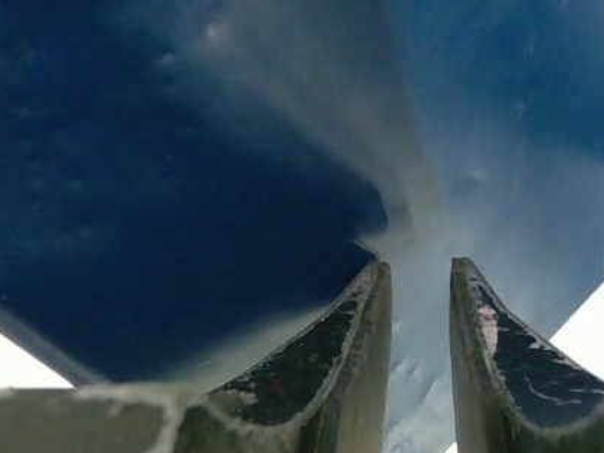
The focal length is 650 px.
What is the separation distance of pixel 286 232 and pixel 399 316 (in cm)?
4.6

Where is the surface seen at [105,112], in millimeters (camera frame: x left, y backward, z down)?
(28, -98, -17)

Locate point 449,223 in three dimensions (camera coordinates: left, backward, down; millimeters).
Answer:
(-36, -153, -1)

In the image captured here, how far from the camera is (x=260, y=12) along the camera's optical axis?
0.334 ft

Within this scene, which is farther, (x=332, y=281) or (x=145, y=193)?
(x=332, y=281)

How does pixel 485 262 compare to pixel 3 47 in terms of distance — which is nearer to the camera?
pixel 3 47

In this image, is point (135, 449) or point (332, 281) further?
point (332, 281)

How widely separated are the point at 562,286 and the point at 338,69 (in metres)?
0.12

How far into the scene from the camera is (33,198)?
100 millimetres

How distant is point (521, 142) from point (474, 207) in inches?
0.78

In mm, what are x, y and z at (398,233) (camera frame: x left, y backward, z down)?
(-22, -145, 2)

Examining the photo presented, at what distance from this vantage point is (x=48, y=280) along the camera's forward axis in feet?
0.35

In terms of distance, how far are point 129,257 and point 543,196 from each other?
0.361 feet

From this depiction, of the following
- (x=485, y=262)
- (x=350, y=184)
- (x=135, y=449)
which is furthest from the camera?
(x=485, y=262)

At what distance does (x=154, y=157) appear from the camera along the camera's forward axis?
0.11 meters

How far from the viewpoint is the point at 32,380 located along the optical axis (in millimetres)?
190

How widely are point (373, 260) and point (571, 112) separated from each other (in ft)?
0.22

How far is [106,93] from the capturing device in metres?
0.10

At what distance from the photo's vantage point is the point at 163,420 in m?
0.04

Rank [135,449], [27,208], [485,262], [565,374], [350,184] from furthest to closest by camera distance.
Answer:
[485,262] → [350,184] → [27,208] → [565,374] → [135,449]

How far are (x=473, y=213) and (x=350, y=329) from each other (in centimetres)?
7.0

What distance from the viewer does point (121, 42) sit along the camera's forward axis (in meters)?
0.09

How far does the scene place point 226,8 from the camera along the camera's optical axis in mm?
99
